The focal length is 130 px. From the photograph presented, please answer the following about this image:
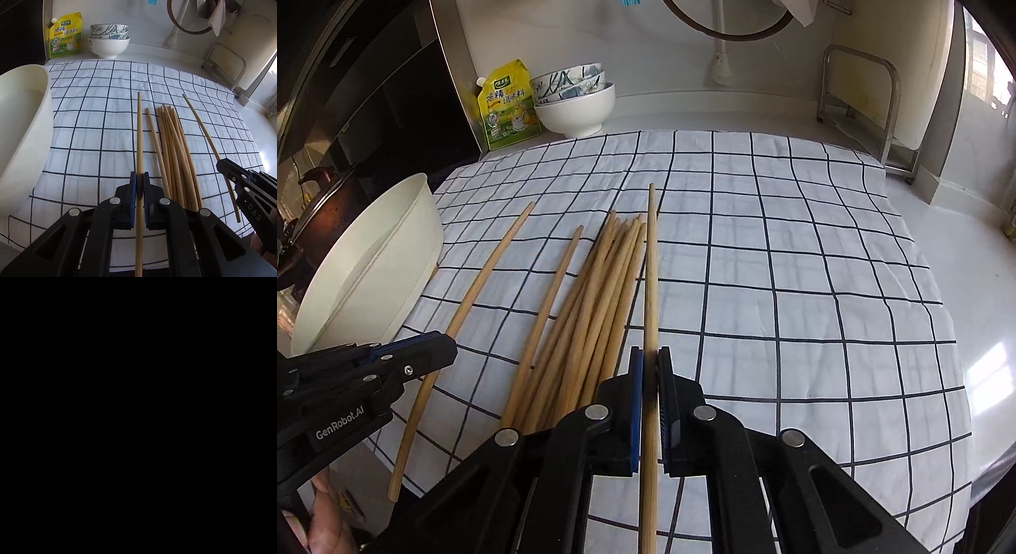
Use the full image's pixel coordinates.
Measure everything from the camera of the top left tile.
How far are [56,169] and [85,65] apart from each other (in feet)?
0.927

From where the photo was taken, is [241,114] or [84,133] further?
[241,114]

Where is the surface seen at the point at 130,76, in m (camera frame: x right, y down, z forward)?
(-0.021, -0.158, 0.304)

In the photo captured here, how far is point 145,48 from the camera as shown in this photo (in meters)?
0.426

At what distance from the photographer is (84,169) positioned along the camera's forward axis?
15.8cm

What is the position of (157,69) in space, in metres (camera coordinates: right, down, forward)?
(0.052, -0.196, 0.329)

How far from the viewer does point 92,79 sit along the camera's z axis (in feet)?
0.894

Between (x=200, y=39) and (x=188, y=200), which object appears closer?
(x=188, y=200)

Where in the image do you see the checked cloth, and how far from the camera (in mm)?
(97, 119), 209 mm

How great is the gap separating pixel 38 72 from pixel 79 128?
13.5 cm

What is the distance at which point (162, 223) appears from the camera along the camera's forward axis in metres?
0.064

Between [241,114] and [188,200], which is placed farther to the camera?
[241,114]

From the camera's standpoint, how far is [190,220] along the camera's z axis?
0.063 m

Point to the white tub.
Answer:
(12, 132)

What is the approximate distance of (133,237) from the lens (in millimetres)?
120

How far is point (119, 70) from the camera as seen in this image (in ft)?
1.005

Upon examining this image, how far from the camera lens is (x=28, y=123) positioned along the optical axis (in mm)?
152

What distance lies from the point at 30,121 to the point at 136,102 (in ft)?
0.650

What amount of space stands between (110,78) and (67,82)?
0.104 meters
